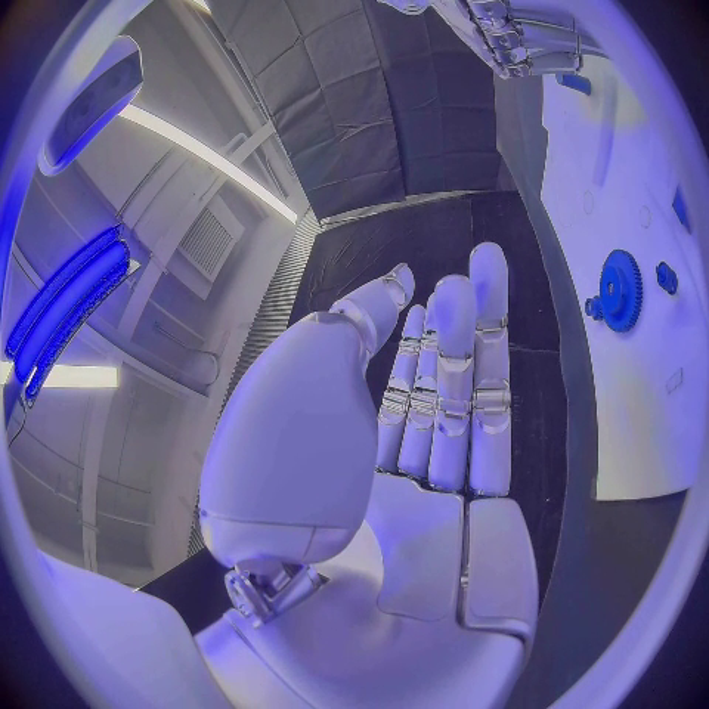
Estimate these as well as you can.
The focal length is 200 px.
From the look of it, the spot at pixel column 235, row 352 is 1.3 m from the camera.
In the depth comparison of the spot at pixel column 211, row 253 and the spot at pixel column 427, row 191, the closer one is the spot at pixel column 427, row 191.
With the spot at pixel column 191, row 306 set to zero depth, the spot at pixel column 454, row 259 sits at -0.4 m.
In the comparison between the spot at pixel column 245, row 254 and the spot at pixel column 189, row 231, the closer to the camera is the spot at pixel column 189, row 231.
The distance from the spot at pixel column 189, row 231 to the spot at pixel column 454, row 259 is 1.9 m.
